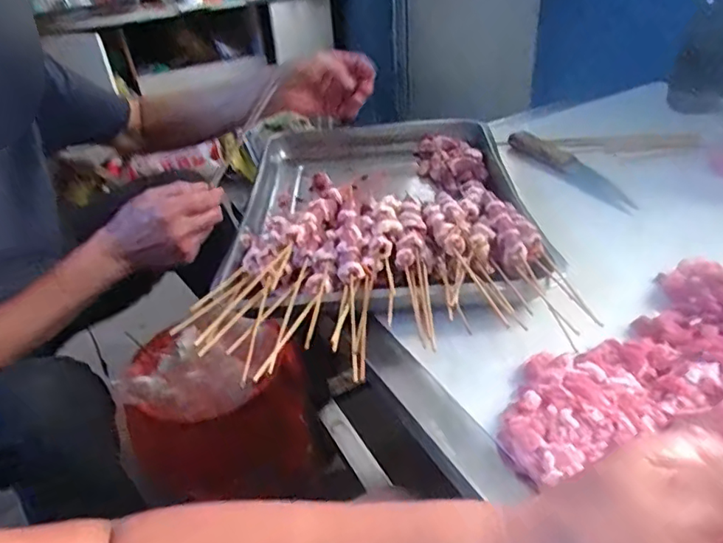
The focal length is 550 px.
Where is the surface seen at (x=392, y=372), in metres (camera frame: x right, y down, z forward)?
(0.030, 0.097, 0.529)

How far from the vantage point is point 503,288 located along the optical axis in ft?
1.63

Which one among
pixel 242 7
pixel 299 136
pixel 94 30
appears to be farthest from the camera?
pixel 242 7

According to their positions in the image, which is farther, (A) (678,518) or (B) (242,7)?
(B) (242,7)

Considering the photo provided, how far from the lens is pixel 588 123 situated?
3.045ft

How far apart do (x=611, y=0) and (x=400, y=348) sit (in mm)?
1182

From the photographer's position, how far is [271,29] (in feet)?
6.03

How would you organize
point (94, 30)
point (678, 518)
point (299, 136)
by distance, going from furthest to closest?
point (94, 30)
point (299, 136)
point (678, 518)

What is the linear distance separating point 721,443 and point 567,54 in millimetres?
1358

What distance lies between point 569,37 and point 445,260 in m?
1.07

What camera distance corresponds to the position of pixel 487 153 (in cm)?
73.3

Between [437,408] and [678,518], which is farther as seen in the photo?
[437,408]

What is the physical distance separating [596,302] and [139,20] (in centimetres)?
140.8

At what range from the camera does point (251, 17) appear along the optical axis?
1716mm

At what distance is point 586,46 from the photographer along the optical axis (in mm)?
1356

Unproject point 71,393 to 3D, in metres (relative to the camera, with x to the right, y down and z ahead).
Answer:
(-0.301, 0.127, 0.576)

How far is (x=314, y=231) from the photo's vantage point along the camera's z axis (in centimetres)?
54.4

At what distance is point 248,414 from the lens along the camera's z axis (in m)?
0.81

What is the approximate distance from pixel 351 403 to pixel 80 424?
48.3cm

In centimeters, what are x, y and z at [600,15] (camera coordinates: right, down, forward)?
(56.6, -60.8, 131.4)

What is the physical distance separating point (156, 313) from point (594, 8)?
4.043ft

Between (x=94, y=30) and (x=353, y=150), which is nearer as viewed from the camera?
(x=353, y=150)

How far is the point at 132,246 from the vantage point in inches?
22.71
